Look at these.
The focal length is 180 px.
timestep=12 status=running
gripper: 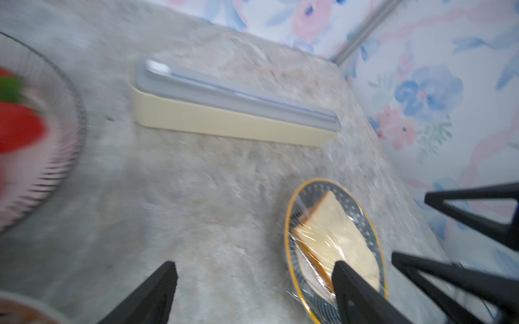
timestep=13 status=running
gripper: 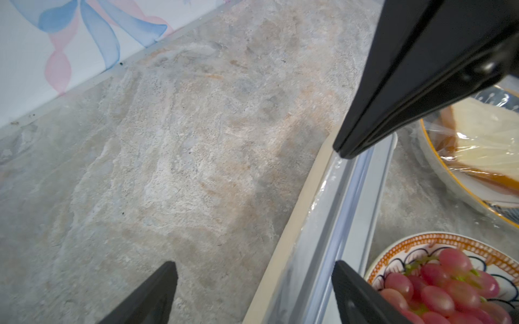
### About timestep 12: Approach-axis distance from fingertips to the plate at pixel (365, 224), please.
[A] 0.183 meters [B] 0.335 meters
[A] 0.183 meters

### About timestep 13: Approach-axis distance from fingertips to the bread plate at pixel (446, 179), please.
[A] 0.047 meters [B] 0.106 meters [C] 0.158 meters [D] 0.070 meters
[B] 0.106 meters

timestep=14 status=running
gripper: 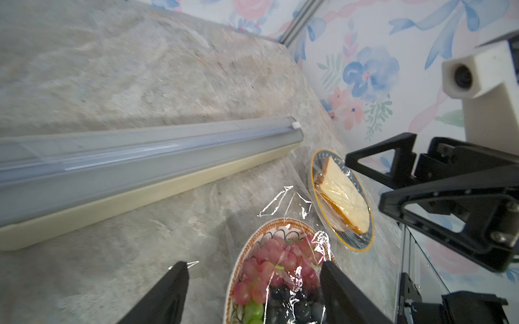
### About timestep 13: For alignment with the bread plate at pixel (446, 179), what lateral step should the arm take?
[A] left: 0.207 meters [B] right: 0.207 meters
[B] right: 0.207 meters

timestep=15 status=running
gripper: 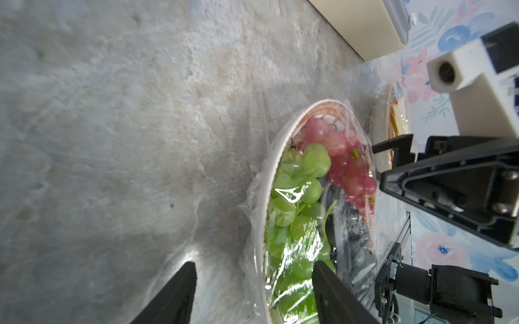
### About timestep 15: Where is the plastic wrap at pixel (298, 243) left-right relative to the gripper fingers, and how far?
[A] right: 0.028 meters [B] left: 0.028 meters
[A] right: 0.028 meters

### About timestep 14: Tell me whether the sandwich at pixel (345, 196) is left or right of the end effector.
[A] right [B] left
[A] right

